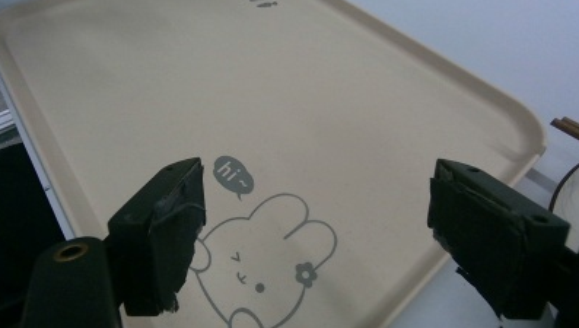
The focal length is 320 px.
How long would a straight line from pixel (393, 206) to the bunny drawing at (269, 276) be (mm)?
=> 81 mm
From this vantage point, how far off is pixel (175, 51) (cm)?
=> 26 cm
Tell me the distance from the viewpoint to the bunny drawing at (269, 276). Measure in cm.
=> 16 cm
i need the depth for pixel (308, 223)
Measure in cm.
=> 18 cm
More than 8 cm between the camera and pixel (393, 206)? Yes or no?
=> yes
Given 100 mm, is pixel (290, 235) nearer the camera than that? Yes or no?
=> no
